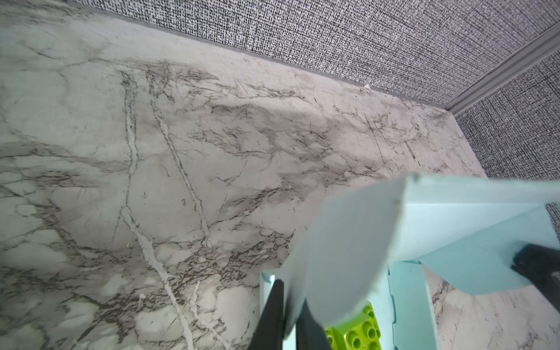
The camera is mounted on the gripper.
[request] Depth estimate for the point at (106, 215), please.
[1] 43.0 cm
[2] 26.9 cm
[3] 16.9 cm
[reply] 3
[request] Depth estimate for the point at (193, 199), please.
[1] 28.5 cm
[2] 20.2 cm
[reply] 2
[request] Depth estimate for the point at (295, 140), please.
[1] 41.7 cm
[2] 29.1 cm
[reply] 2
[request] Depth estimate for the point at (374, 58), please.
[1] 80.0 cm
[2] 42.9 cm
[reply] 2
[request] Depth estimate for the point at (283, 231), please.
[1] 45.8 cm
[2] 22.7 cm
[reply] 2
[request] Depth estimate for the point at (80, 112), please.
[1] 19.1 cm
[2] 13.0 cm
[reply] 1
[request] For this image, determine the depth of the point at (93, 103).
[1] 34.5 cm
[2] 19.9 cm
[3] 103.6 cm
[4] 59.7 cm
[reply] 2
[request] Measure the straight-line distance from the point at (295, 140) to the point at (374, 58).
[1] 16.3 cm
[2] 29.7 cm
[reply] 2
